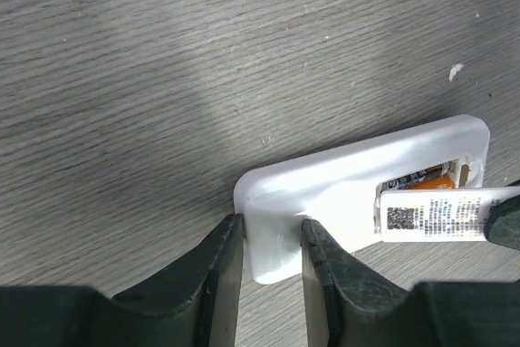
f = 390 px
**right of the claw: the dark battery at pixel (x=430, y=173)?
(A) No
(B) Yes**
B

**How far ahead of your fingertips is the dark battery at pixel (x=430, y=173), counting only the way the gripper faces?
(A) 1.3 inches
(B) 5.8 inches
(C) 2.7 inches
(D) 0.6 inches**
A

